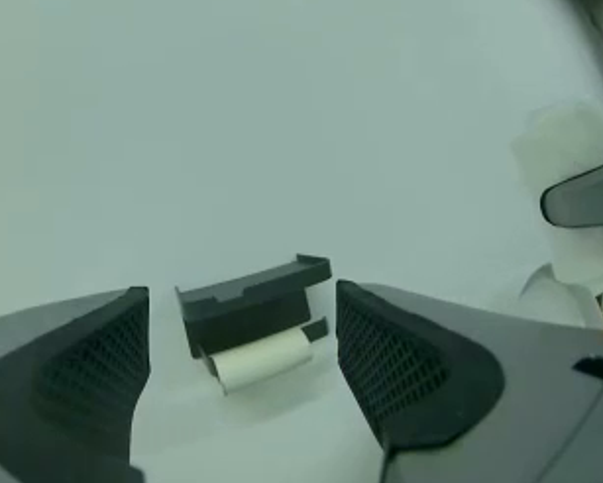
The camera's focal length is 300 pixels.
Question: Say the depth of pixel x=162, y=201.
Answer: Roughly 343 mm from the viewpoint.

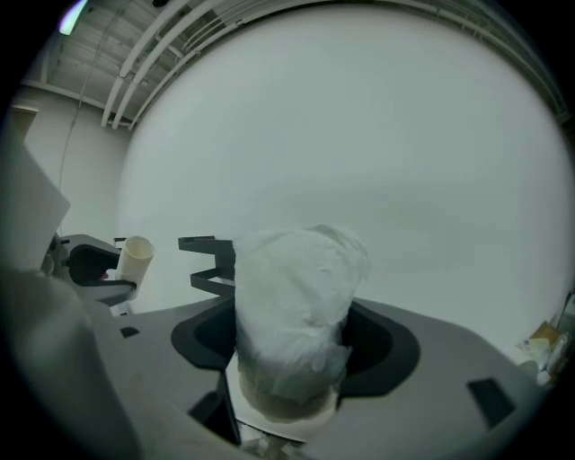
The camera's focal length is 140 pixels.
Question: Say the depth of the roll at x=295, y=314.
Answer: Roughly 57 mm from the viewpoint.

